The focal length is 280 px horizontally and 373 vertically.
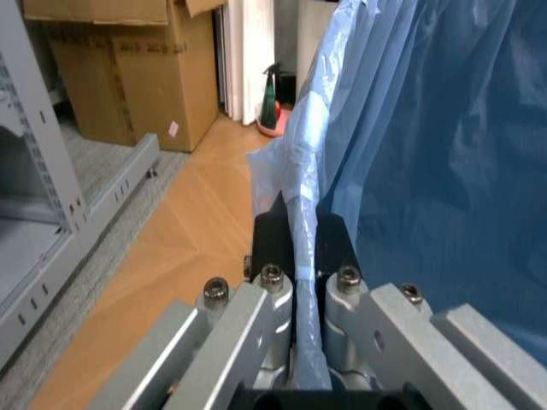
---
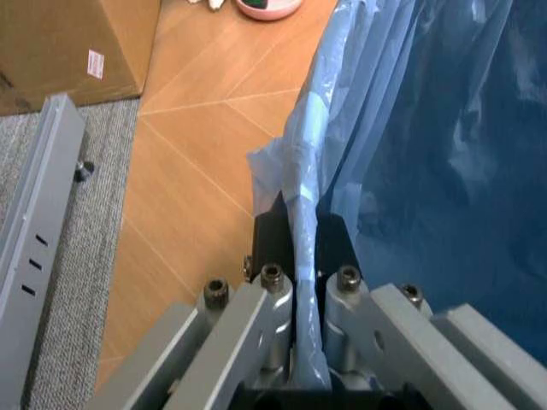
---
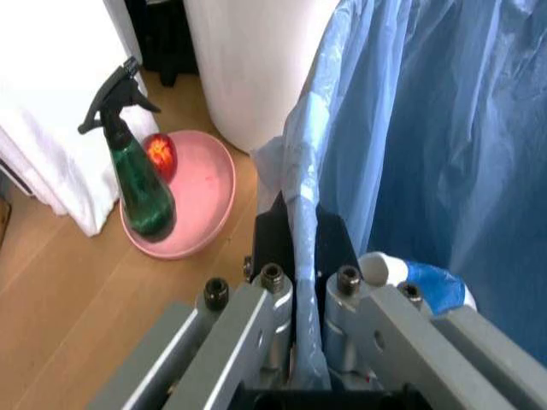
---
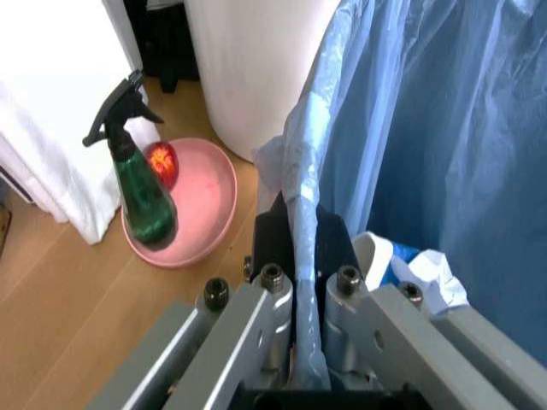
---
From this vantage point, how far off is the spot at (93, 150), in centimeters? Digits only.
43.3
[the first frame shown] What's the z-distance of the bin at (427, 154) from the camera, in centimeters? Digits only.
20.0
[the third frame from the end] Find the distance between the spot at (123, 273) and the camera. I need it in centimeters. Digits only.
46.4
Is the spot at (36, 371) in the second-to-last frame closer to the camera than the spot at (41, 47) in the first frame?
yes
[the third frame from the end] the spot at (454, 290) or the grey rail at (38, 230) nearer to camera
spot at (454, 290)
